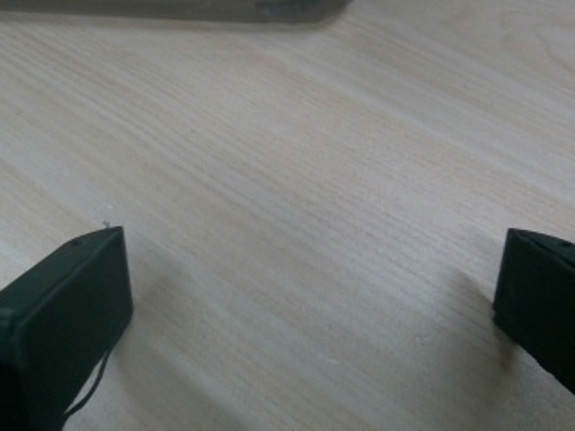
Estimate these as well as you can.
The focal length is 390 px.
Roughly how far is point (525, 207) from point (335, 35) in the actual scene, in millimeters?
87 millimeters
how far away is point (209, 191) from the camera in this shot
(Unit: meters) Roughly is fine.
0.11 meters
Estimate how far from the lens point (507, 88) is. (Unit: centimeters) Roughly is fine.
13 centimeters
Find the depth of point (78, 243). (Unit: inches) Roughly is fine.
3 inches
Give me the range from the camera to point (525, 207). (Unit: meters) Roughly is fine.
0.11 meters
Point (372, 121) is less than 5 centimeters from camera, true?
no
